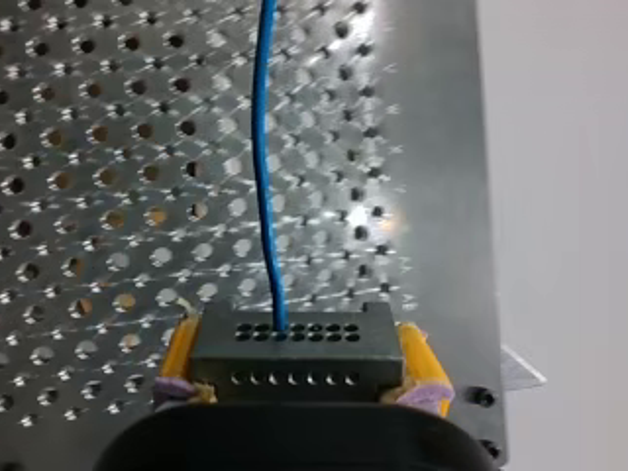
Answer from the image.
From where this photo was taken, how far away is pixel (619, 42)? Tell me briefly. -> 33.8 centimetres.
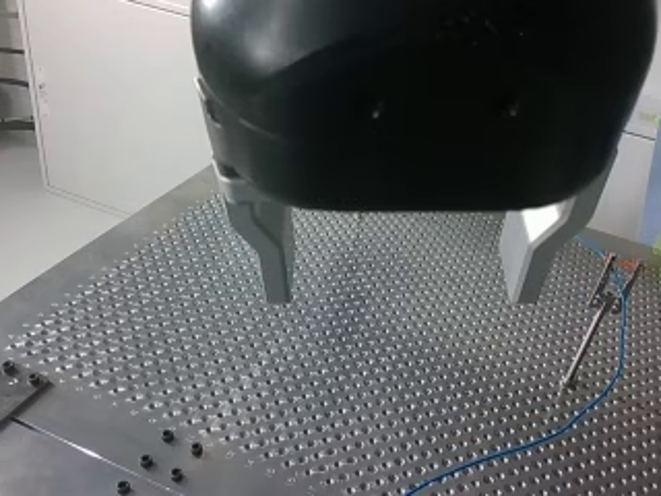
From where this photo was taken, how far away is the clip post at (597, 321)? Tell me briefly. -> 64.8 centimetres.
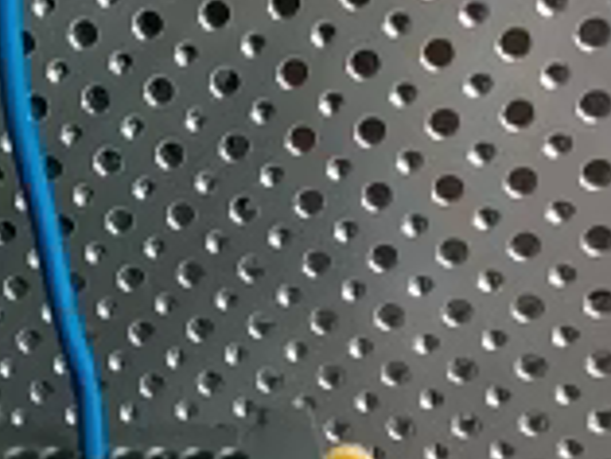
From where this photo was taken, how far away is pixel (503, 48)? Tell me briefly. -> 34.2 centimetres.
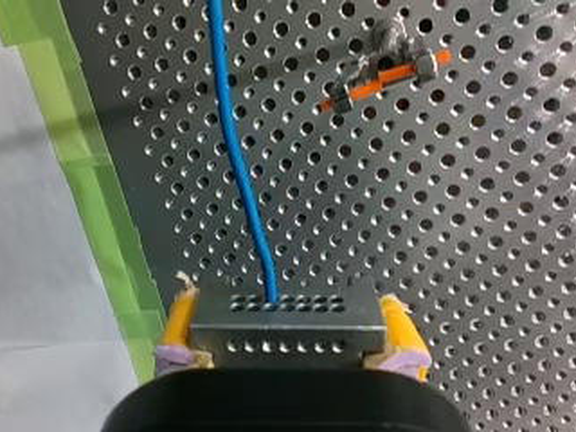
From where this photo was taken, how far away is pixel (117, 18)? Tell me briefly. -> 34.1 centimetres.
